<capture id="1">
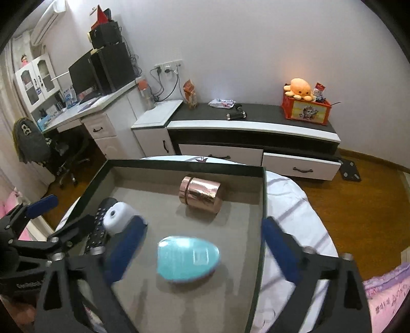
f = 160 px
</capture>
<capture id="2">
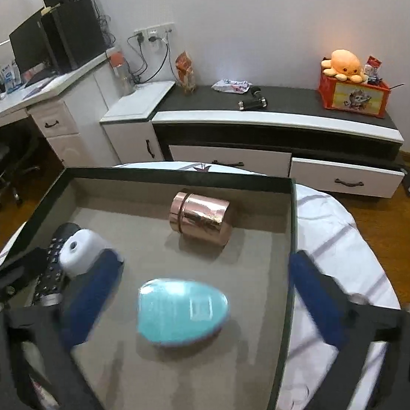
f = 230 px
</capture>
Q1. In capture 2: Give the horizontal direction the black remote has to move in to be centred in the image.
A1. right

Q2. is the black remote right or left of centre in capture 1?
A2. left

